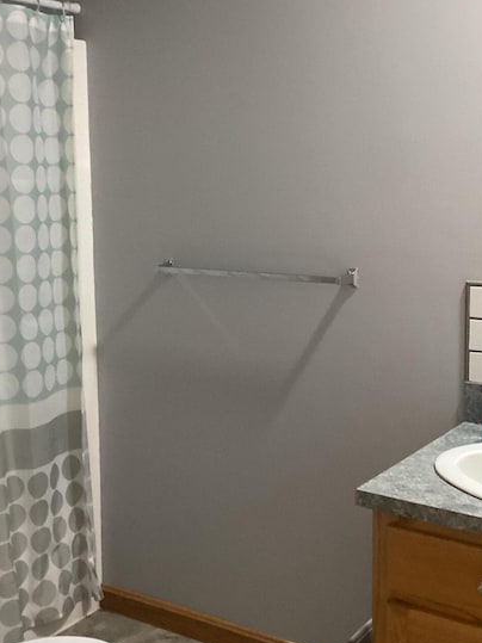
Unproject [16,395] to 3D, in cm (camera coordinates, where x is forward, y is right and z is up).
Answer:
(258, -63, -21)

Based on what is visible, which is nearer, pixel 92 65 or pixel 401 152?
pixel 401 152

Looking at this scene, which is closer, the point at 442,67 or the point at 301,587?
the point at 442,67

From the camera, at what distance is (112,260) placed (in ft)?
9.04

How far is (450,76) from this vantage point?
2077 mm

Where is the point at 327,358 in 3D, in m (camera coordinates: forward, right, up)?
(2.36, 0.23, -0.10)

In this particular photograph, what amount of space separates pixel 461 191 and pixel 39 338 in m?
1.25

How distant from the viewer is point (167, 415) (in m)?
2.71

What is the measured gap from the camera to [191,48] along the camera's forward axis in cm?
248

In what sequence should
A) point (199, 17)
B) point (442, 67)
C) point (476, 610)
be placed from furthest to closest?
point (199, 17), point (442, 67), point (476, 610)

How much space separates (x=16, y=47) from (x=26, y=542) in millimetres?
1386

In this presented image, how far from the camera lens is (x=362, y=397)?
232cm

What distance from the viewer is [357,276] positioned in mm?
2278

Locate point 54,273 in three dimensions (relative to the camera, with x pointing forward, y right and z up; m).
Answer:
(2.65, -0.54, 0.14)

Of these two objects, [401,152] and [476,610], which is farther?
[401,152]

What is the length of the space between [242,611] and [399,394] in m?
0.86

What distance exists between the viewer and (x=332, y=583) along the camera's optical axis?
245 centimetres

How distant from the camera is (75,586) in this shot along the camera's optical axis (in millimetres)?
2843

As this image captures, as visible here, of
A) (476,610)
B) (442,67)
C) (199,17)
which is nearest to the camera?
(476,610)

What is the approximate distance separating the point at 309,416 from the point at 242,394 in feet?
0.71

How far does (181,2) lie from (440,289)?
1.07 meters

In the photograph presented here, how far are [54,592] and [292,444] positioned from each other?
882mm

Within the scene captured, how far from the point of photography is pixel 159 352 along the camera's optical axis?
8.84 feet
